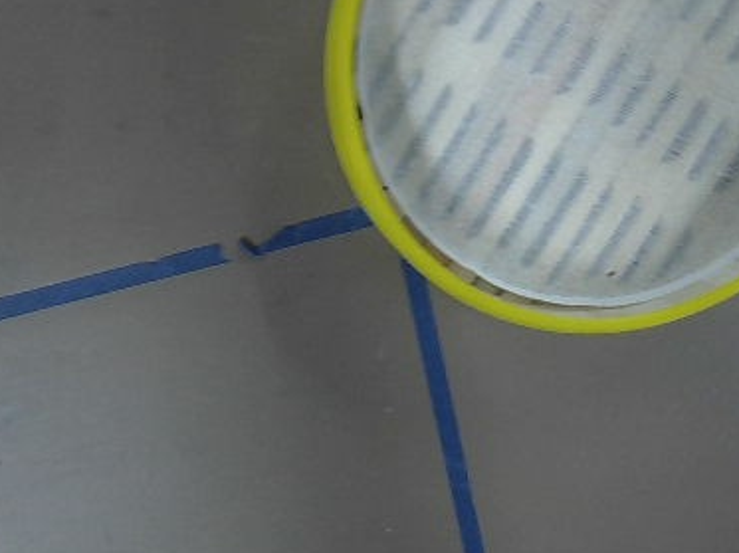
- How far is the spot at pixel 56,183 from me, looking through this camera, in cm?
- 40.9cm
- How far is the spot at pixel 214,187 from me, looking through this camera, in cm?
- 41.6cm
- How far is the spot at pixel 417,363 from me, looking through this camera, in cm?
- 43.9cm
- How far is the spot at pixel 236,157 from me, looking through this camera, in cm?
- 41.5cm
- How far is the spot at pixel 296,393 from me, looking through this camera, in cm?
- 43.5cm
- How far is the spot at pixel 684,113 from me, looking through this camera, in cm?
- 40.7cm
